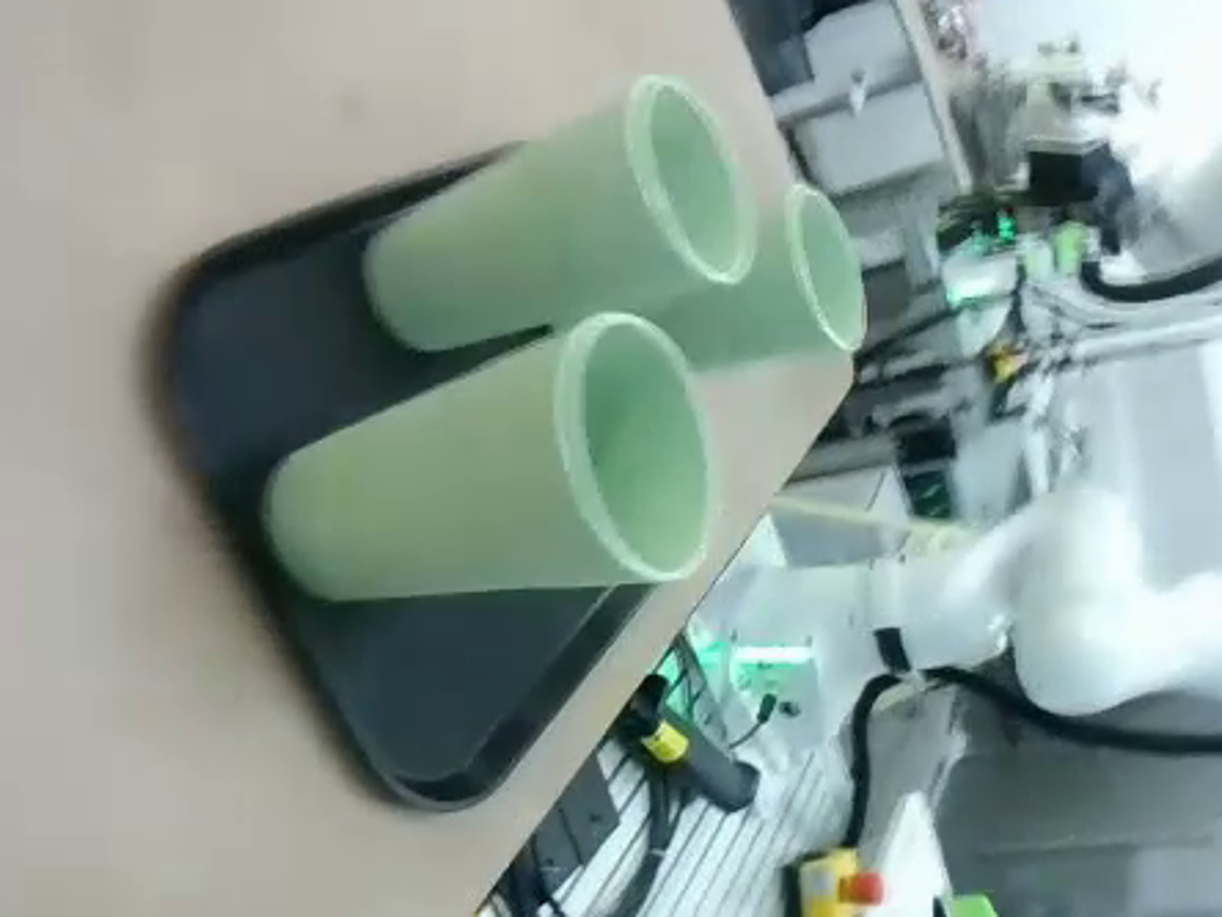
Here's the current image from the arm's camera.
the cup at pixel (549,469) physical width: 0.071 metres
the cup at pixel (549,469) camera range: 0.275 metres
the tray at pixel (438,689) depth (from camera): 0.433 metres
